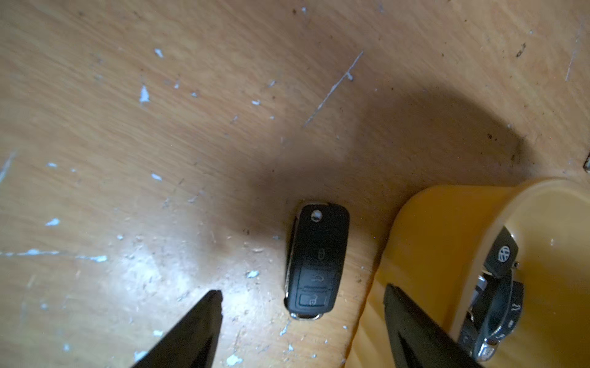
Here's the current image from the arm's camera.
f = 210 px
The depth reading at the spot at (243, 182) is 12 centimetres.
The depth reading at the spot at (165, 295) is 11 centimetres.
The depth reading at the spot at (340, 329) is 15 centimetres.
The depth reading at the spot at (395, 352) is 9 centimetres.
